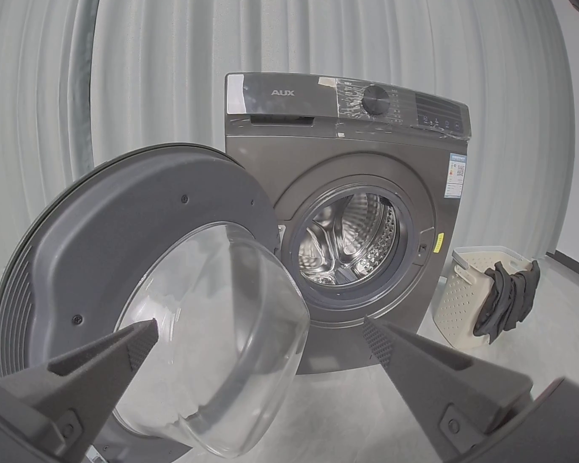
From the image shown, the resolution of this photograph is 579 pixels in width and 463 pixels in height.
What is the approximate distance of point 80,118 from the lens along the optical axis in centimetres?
59.1

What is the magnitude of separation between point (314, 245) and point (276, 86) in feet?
1.73

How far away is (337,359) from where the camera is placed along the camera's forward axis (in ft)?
2.14

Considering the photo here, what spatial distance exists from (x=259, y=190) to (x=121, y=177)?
0.20 meters

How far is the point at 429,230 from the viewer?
0.53m

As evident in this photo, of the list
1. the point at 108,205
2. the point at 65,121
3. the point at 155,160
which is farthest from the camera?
the point at 65,121

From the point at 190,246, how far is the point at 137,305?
0.239 feet

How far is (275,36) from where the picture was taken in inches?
26.84

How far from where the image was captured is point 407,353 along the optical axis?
76 millimetres

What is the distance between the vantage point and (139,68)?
0.57m

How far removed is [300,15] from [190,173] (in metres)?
0.93

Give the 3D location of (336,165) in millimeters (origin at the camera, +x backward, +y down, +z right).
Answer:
(-434, -132, 97)

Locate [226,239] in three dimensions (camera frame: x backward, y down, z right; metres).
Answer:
(-0.245, 0.009, -0.072)

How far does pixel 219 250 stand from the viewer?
228 mm

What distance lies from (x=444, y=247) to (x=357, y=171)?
35.3 centimetres

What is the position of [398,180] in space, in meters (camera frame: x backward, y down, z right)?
(-0.469, -0.109, 0.247)

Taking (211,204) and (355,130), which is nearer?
(211,204)

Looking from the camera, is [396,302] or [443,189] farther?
[396,302]

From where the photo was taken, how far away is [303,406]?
1.876ft

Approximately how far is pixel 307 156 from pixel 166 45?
806 mm

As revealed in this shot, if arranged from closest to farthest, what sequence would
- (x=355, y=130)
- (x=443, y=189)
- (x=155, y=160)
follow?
(x=155, y=160) → (x=355, y=130) → (x=443, y=189)

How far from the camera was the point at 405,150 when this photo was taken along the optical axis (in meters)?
0.44

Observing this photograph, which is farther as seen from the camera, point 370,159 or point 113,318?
point 370,159
